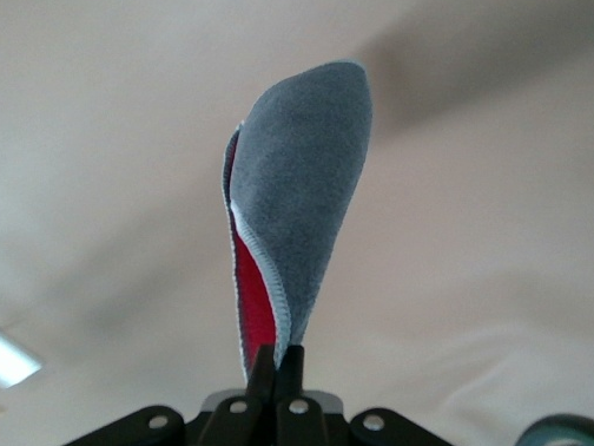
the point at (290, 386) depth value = 5.2 in
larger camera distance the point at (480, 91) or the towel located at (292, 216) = The point at (480, 91)
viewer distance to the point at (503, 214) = 20.6 in
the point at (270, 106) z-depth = 7.8 in
